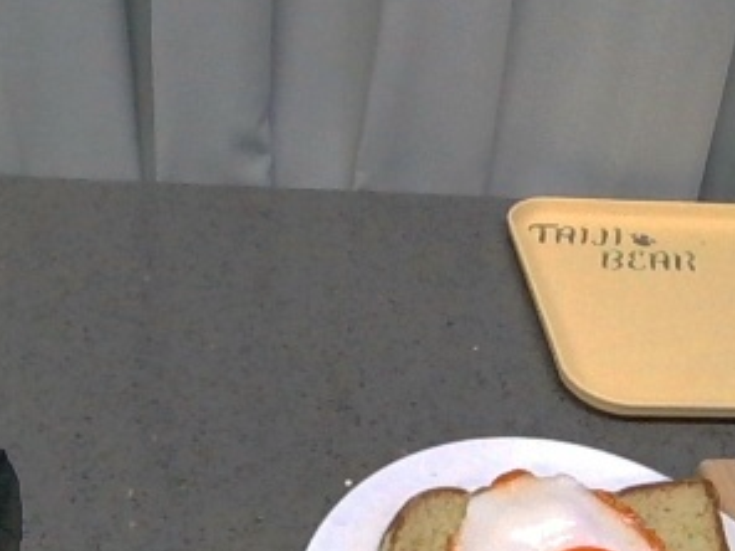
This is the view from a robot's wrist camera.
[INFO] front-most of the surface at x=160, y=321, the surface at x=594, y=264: surface at x=160, y=321
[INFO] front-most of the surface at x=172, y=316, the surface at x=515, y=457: surface at x=515, y=457
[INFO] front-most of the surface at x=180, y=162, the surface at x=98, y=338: surface at x=98, y=338
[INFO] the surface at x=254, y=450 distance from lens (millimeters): 485
